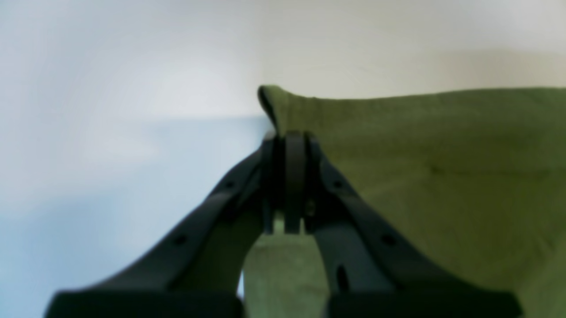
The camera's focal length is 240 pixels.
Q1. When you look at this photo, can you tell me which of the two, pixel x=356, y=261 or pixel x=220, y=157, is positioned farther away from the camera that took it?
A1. Pixel x=220, y=157

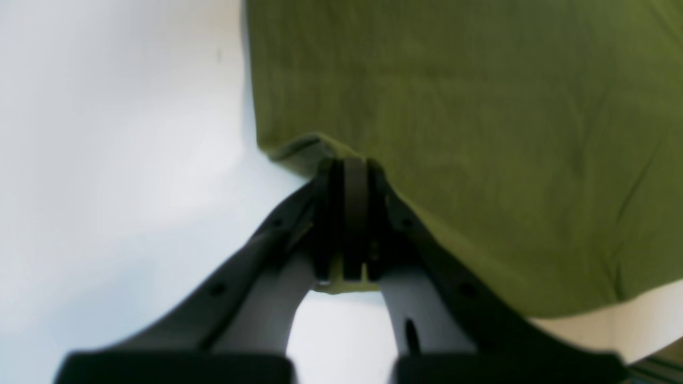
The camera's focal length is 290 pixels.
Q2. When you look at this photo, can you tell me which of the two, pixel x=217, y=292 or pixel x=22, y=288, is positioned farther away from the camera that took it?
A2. Pixel x=22, y=288

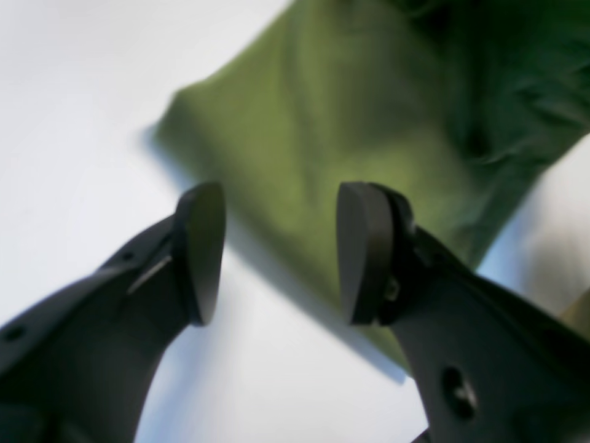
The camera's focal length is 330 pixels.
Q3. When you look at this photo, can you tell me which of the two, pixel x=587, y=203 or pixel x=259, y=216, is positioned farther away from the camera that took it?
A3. Pixel x=587, y=203

